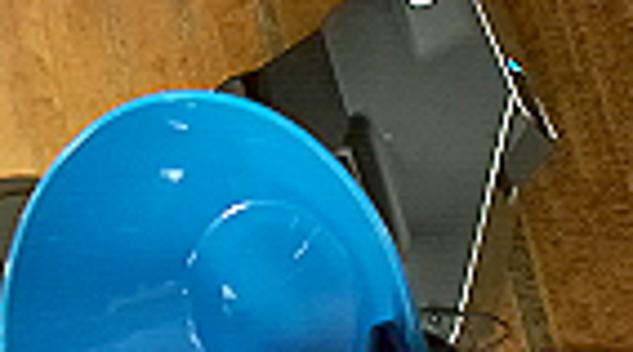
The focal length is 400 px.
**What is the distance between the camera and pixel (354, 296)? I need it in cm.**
About 17.1 cm.

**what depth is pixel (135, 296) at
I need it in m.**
About 0.191 m.

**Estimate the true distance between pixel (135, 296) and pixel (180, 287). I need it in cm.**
About 2.0 cm.

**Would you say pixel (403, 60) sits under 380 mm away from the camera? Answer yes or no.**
No.

